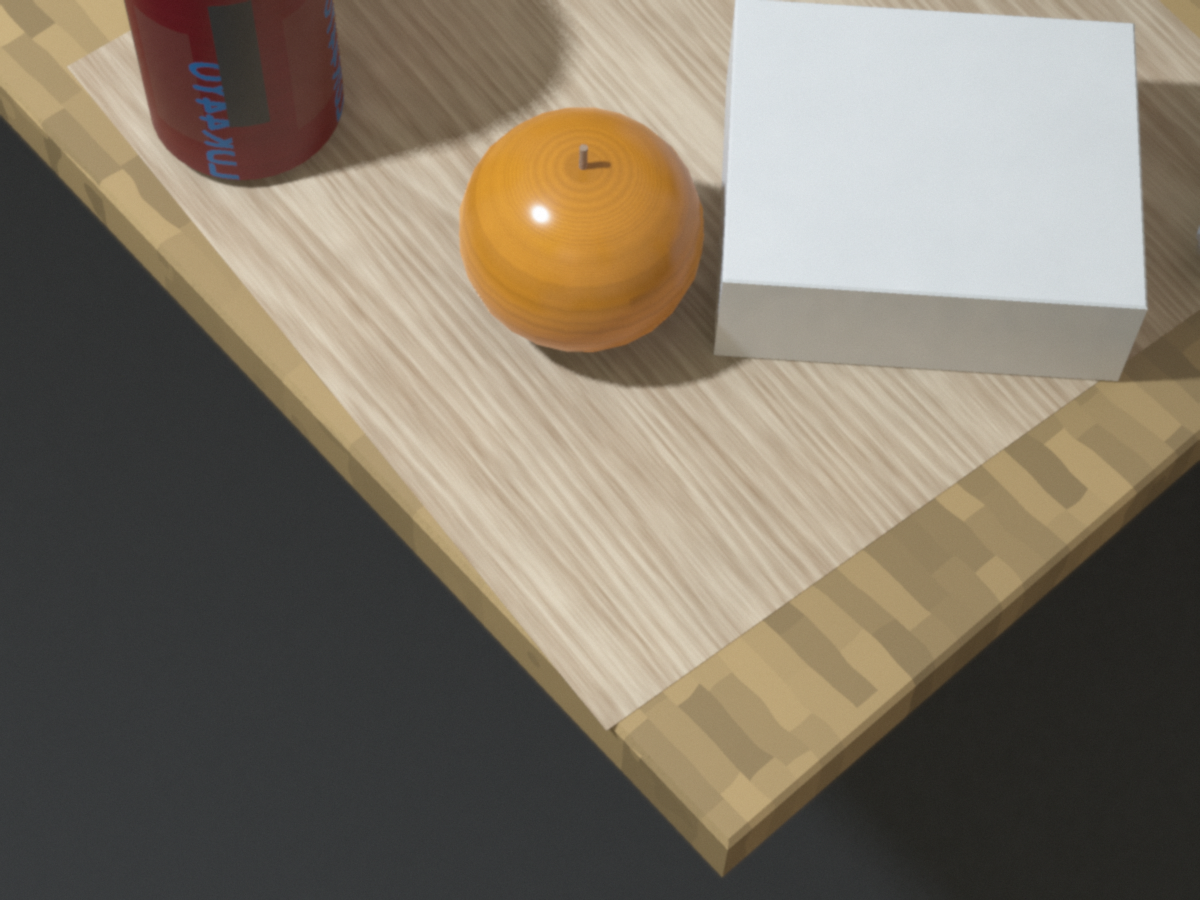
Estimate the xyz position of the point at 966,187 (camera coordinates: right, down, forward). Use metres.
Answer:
(0.116, -0.083, 0.804)

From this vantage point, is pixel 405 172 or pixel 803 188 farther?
pixel 405 172

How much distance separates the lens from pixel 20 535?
152.4 cm

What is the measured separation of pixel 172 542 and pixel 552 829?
290mm

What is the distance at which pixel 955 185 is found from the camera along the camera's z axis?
0.804m

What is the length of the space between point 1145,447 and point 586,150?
206 millimetres

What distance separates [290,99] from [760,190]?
0.154 meters

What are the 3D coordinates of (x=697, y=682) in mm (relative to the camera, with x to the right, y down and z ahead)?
(30, 71, 775)

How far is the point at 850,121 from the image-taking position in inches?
32.09

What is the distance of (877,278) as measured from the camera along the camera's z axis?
788 mm

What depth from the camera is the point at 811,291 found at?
78.9 cm

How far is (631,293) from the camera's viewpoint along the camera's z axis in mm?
779

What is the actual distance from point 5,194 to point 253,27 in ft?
2.959

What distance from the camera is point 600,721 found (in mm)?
768

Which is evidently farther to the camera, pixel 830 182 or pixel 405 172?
pixel 405 172

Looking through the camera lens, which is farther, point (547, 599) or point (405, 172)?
point (405, 172)

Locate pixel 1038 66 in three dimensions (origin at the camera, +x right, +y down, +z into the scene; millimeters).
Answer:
(143, -125, 827)

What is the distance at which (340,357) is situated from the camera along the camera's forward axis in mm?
825

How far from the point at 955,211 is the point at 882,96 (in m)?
0.048

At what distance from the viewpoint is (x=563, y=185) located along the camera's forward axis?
0.773 metres

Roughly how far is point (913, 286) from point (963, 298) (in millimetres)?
16
